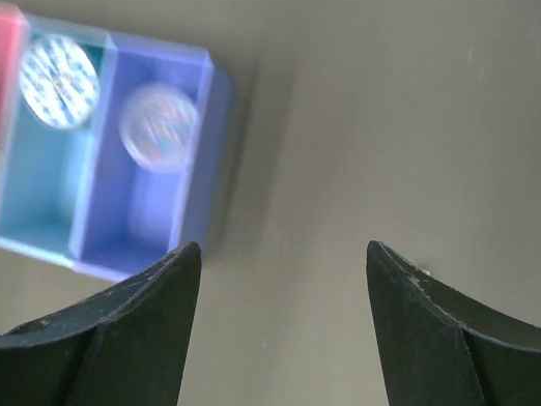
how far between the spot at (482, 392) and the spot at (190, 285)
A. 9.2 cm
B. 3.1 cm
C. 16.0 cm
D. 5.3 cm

A.

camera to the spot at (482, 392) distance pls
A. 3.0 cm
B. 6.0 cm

B.

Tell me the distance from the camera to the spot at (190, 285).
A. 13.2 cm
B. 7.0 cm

A.

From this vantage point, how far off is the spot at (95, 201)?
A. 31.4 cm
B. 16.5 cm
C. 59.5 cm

A.

